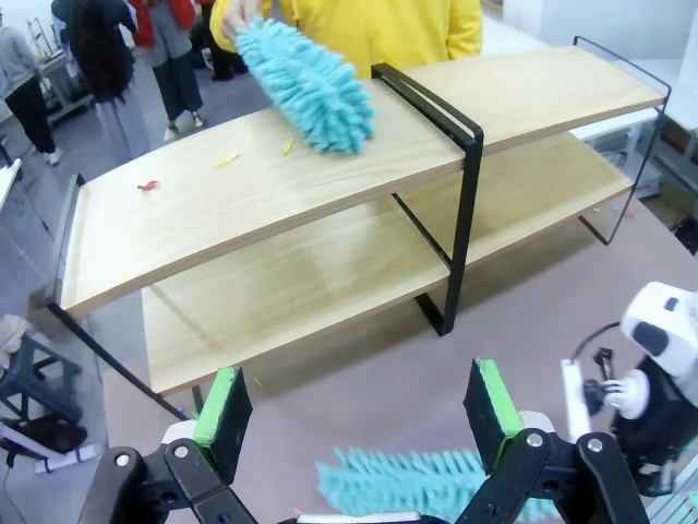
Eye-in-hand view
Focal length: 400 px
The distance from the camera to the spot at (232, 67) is one hundred thirty-three inches.
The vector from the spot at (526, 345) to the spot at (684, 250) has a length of nineteen inches.
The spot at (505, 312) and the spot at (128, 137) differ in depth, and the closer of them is the spot at (505, 312).
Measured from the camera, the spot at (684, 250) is twenty-six inches away.
